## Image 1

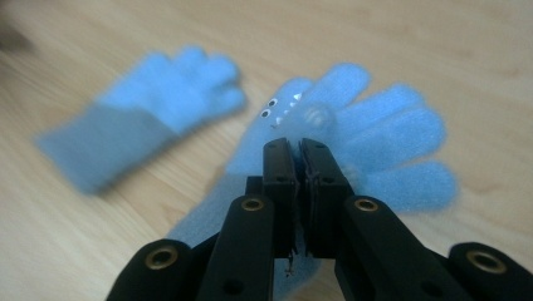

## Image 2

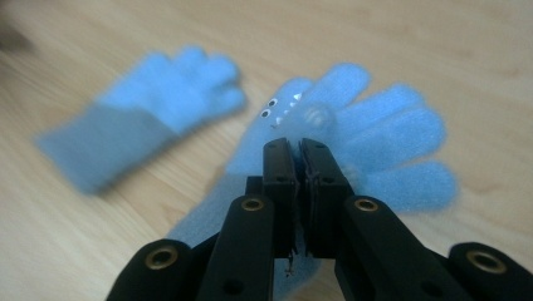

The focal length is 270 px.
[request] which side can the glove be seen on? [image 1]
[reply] left
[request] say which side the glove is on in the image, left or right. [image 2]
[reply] left
